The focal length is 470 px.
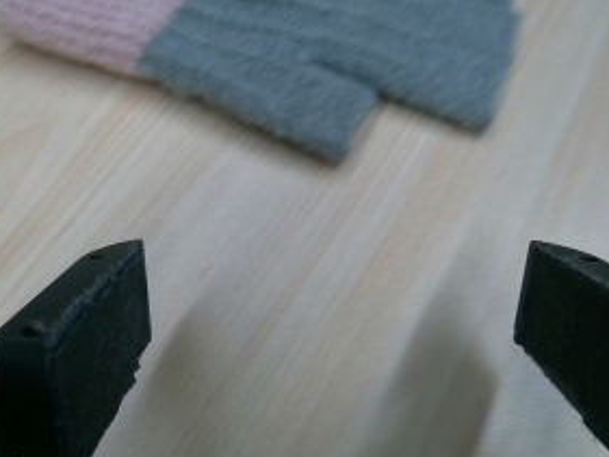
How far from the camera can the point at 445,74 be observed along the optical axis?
14.3cm

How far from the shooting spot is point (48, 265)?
0.118 meters

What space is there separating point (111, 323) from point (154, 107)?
8.3cm

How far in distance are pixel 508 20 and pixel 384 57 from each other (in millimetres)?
46

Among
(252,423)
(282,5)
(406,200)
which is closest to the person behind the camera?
(252,423)

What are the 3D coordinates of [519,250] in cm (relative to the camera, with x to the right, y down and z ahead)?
(5.6, 0.6, 12.4)

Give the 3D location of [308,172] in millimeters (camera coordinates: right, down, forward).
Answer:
(1, -16, 132)

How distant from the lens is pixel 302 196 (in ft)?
0.422

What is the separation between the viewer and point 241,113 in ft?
0.442

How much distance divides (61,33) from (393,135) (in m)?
0.105

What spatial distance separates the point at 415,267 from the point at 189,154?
0.227 feet

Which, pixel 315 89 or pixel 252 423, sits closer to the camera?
pixel 252 423

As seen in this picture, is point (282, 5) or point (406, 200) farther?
point (282, 5)

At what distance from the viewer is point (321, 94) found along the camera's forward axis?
0.450 feet

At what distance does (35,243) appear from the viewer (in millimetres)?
120

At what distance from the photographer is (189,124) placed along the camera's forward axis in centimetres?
13.8

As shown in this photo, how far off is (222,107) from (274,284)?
0.182 feet

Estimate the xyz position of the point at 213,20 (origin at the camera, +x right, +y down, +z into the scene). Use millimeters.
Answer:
(-28, -64, 146)

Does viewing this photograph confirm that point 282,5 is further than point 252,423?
Yes

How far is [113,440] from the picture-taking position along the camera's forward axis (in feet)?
0.332

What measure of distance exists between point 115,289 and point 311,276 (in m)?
0.053

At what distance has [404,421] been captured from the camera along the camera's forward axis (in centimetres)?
10.5

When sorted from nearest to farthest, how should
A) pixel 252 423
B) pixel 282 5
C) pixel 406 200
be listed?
pixel 252 423 → pixel 406 200 → pixel 282 5
